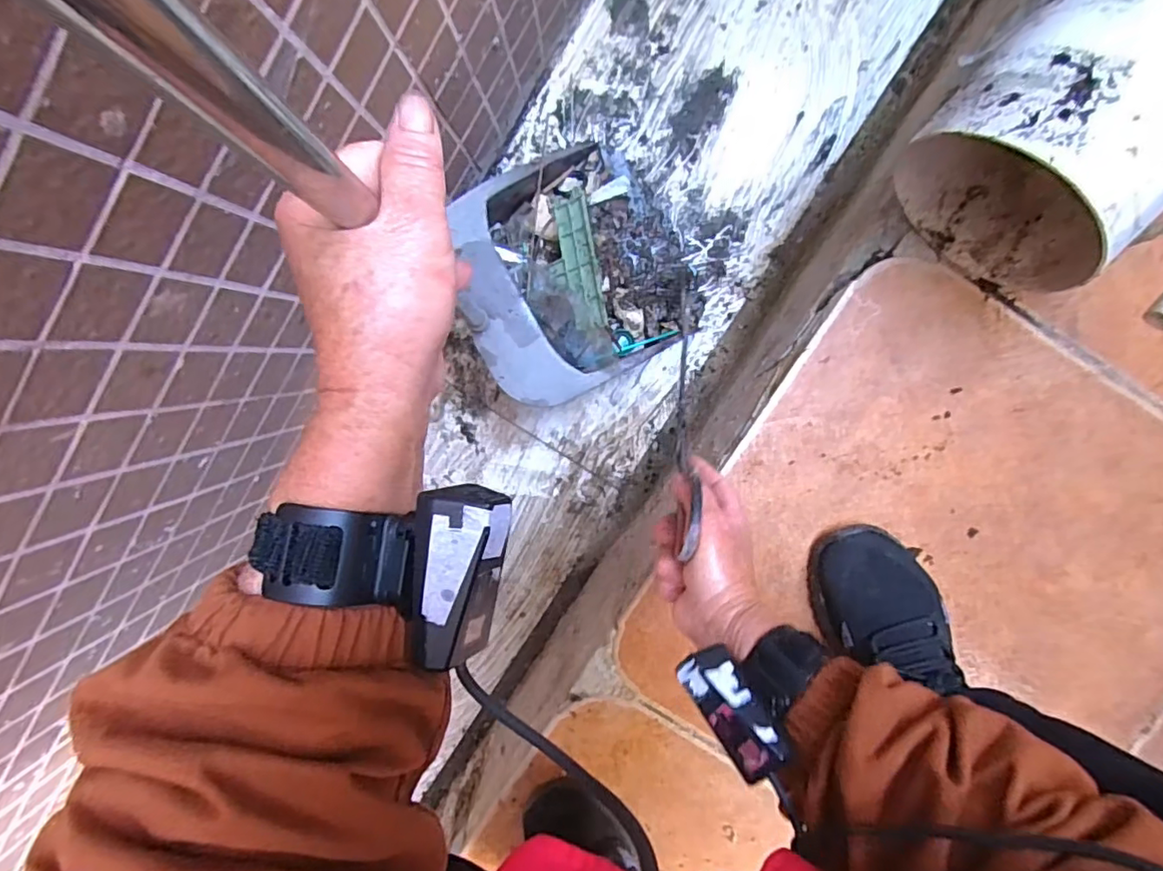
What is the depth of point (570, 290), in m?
0.604
